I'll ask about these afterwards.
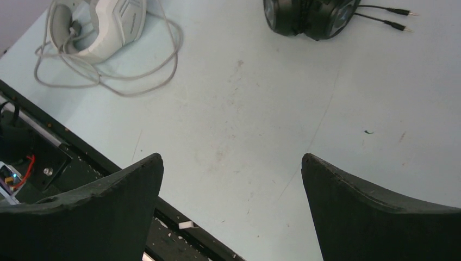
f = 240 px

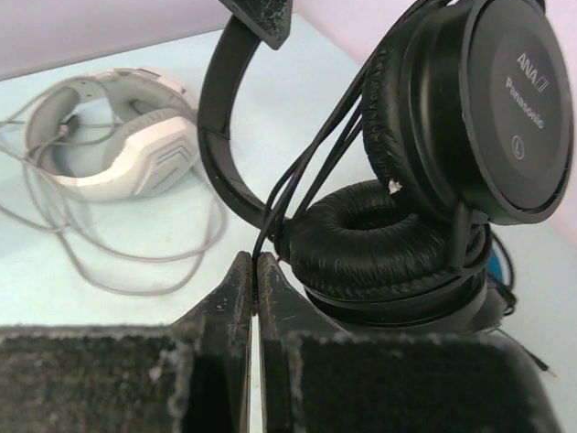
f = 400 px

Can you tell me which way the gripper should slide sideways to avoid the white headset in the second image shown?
right
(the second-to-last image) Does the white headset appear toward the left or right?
left
